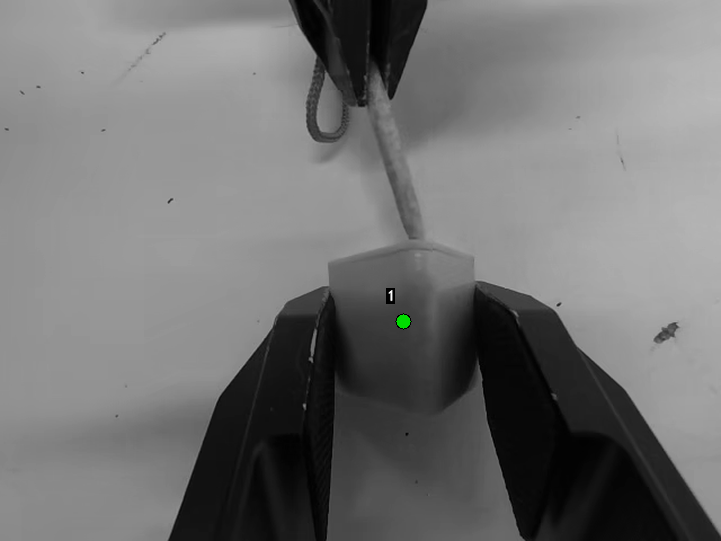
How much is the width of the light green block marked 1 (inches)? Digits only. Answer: 1.1
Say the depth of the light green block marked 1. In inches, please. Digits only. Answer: 3.2
